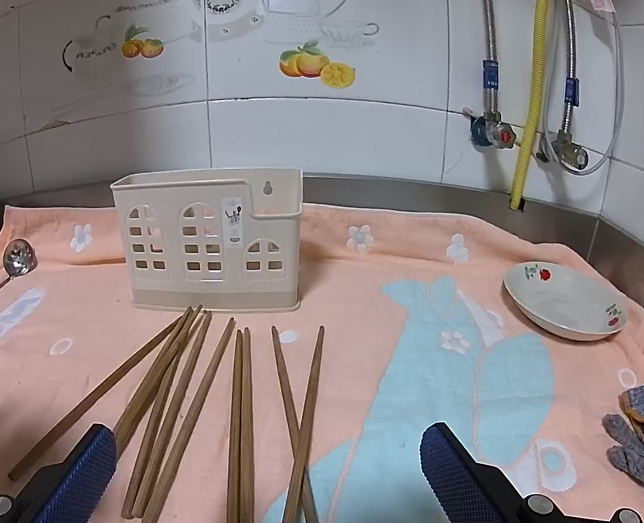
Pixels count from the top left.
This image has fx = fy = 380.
Operator: distance from camera to the cream utensil holder @ x=208, y=240?
Robot: About 35.8 cm
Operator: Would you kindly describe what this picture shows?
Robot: A gripper's two dark fingers reach towards wooden chopsticks on a patterned cloth, with a cream plastic holder, a small dish and a metal ladle nearby, in front of a white tiled wall with hoses.
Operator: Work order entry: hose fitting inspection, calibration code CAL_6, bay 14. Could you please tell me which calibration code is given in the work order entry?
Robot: CAL_6
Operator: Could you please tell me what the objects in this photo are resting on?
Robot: They are resting on a peach-coloured cloth with white flowers and a large light blue design.
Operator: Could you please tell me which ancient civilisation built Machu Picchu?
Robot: Machu Picchu was built by the Inca civilisation.
